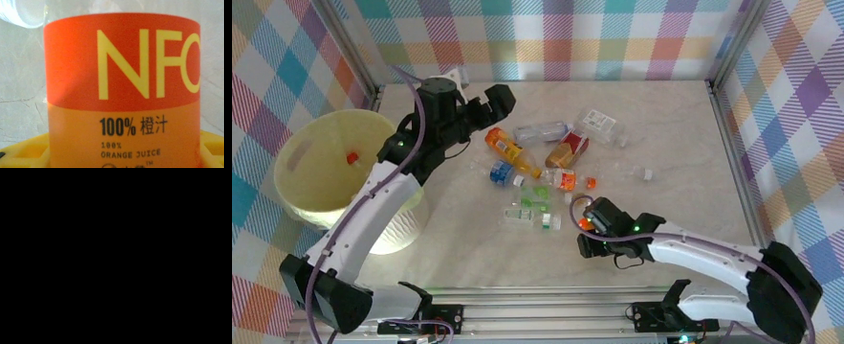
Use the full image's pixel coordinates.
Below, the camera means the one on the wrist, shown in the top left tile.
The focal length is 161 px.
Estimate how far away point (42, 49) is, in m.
0.135
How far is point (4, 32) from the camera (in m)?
0.140
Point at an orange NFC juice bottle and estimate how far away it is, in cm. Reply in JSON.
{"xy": [122, 97], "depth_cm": 4.7}
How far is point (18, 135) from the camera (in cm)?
14.5
